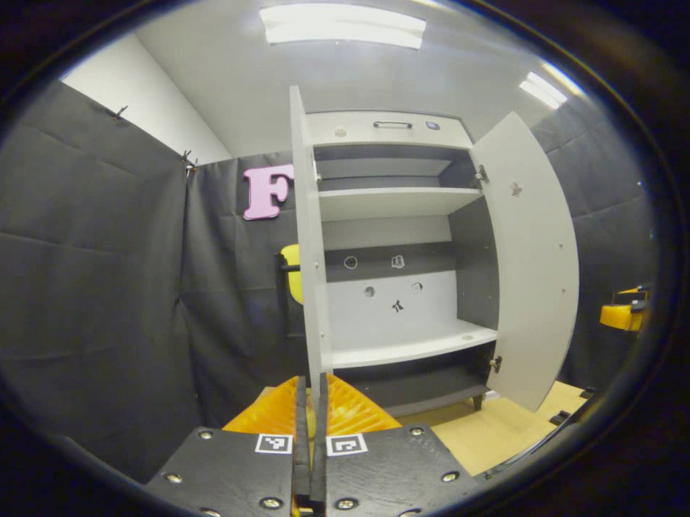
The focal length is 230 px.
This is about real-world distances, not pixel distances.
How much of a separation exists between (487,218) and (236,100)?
2.286m

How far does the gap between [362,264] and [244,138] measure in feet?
8.094

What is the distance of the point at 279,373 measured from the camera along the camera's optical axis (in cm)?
96.9

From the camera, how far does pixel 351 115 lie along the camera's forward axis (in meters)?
0.564

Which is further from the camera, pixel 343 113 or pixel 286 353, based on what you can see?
pixel 286 353

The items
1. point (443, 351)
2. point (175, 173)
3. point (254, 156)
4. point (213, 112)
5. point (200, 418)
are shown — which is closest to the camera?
point (443, 351)

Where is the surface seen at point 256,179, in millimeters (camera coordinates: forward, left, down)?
(1052, 438, -464)

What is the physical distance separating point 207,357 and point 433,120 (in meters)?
1.463

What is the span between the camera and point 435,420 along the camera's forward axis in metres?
0.556

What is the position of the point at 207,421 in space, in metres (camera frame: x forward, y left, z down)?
(0.765, 0.692, 1.008)

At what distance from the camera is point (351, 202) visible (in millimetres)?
599

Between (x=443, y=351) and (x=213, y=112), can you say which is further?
(x=213, y=112)

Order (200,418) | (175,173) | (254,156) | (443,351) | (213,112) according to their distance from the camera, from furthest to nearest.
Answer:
(213,112) > (254,156) > (175,173) > (200,418) > (443,351)

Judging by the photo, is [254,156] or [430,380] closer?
[430,380]

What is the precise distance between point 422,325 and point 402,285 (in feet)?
0.652

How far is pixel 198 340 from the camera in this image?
2.894ft

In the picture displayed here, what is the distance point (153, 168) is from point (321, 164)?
78.8 cm

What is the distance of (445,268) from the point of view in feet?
2.730

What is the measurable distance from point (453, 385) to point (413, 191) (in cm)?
73.2

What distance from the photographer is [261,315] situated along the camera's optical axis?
3.194 feet

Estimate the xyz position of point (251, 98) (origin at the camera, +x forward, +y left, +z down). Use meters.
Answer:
(1.525, 0.795, -1.727)

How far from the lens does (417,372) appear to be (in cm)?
79.2

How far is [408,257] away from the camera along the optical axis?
32.35 inches
